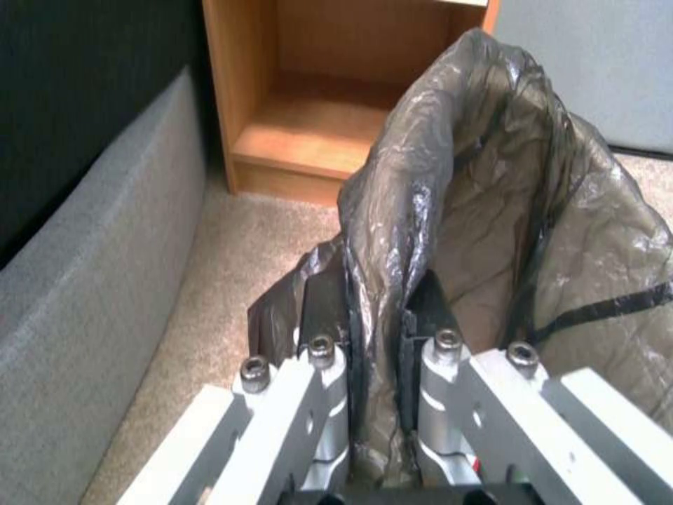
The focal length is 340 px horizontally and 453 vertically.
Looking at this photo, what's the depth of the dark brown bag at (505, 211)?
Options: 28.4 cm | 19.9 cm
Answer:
19.9 cm
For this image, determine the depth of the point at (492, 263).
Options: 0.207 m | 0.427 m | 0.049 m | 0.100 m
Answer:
0.207 m
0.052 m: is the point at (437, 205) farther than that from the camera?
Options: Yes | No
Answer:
Yes
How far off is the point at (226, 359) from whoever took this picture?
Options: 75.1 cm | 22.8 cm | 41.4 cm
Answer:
41.4 cm
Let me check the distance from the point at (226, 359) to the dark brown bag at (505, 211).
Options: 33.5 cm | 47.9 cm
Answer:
33.5 cm
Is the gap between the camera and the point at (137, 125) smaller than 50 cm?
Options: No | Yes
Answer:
Yes
